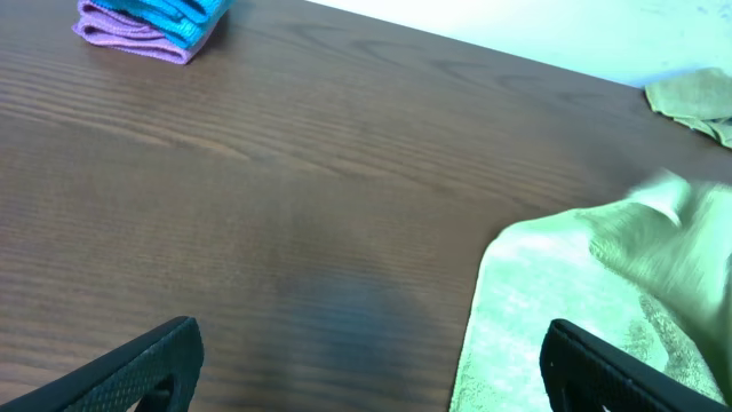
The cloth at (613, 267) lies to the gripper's right.
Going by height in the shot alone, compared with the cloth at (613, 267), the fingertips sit lower.
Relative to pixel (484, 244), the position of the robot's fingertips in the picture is lower.
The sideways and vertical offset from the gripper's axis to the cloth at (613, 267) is 204 millimeters right and 108 millimeters down.
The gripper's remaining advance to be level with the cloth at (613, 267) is 183 millimeters.
